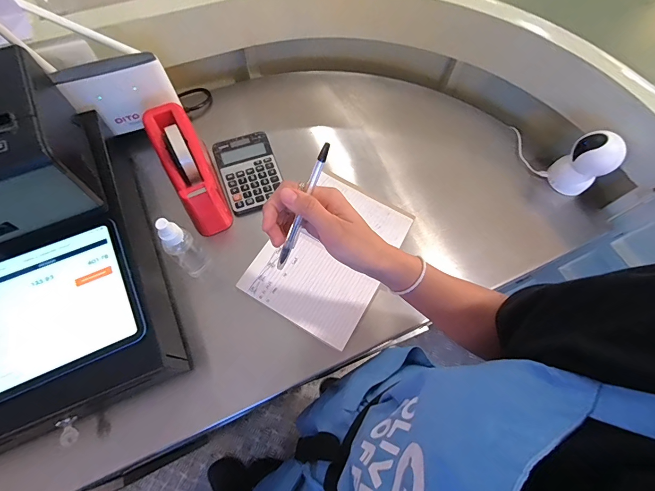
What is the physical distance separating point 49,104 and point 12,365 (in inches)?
19.92

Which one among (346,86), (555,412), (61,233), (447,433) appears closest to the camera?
(555,412)

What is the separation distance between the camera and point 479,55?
0.671 metres

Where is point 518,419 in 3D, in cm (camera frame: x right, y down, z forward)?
(11.5, 10.5, 20.9)

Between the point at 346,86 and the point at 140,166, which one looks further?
the point at 346,86

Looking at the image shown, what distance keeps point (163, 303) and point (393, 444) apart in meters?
0.373

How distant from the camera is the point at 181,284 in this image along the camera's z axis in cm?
62.4

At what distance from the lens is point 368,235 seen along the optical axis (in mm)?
334

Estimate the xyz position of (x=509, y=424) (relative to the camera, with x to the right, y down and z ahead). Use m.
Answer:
(0.109, 0.108, 0.208)

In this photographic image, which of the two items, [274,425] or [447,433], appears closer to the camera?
[447,433]

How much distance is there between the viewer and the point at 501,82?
0.702 meters

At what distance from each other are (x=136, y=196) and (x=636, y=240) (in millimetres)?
908

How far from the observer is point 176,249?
476mm

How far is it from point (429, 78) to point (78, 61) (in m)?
0.688

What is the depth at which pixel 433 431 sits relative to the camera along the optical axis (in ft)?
0.834

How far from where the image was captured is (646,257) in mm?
642

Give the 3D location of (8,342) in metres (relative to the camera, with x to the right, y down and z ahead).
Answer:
(-0.630, 0.192, 0.683)

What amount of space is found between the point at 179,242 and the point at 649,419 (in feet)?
1.570

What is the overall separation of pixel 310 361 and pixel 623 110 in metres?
0.801

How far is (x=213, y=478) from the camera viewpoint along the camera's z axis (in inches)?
44.70

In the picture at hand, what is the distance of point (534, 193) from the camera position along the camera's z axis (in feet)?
2.342

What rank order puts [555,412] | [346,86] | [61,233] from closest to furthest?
[555,412] < [61,233] < [346,86]

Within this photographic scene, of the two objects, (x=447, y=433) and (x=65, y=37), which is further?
(x=65, y=37)
